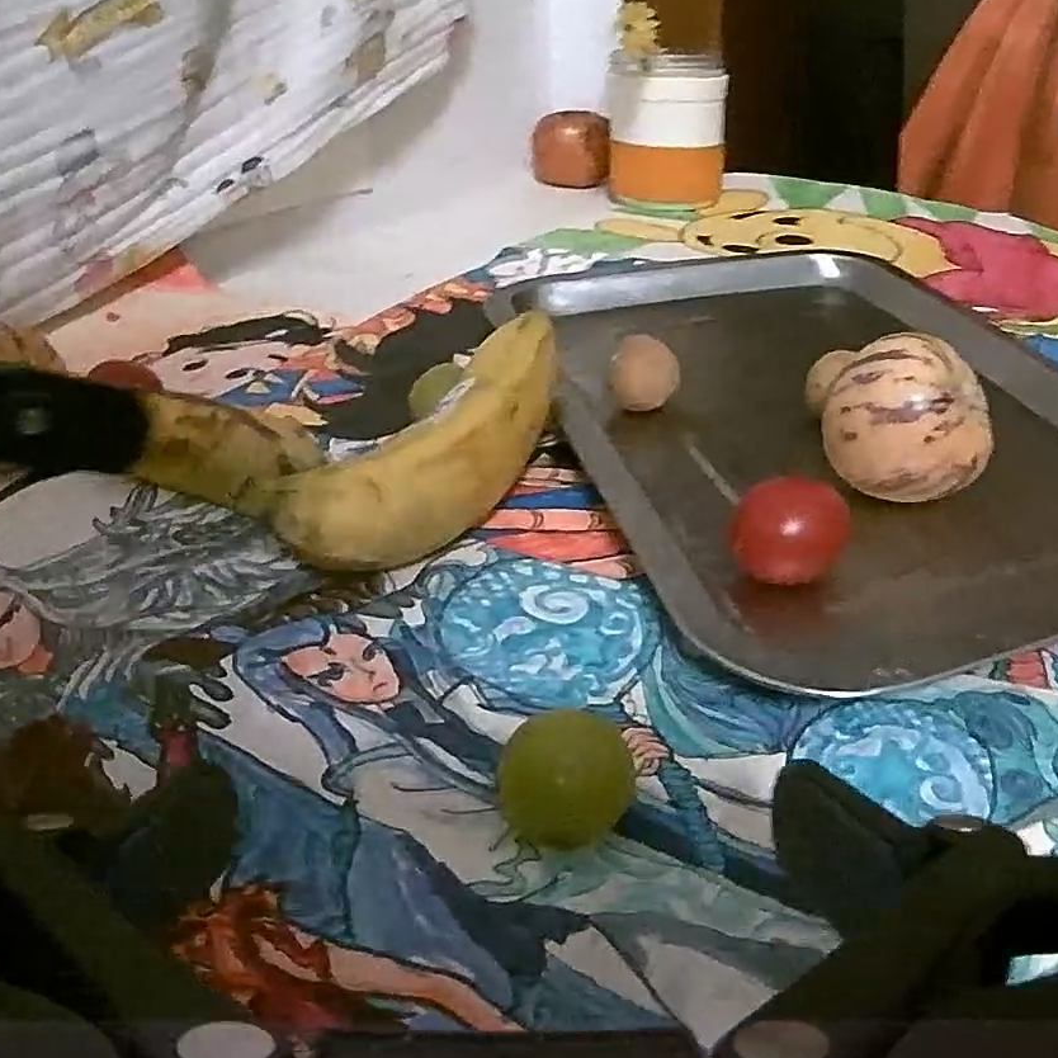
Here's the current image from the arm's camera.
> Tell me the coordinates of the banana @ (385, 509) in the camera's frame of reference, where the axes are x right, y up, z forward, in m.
(-0.030, 0.009, 0.237)
